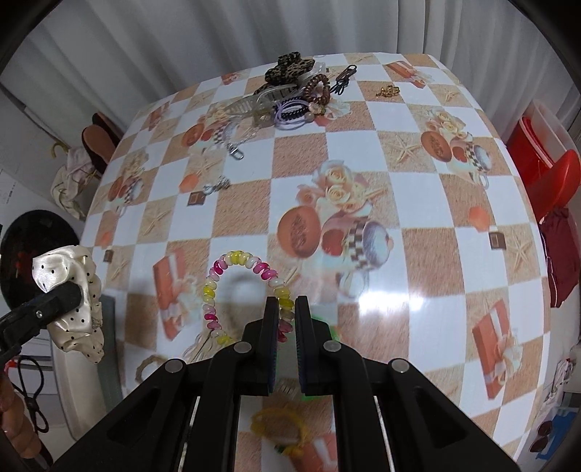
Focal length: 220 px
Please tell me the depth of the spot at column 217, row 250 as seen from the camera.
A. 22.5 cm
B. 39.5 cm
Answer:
A. 22.5 cm
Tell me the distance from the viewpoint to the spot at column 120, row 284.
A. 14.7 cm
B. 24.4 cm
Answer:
B. 24.4 cm
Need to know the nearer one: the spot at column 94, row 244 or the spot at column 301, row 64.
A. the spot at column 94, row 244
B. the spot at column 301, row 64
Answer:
B. the spot at column 301, row 64
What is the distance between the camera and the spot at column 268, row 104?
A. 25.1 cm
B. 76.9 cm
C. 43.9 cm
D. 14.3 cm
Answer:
A. 25.1 cm
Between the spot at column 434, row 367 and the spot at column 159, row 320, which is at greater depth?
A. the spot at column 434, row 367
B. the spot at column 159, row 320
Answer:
B. the spot at column 159, row 320
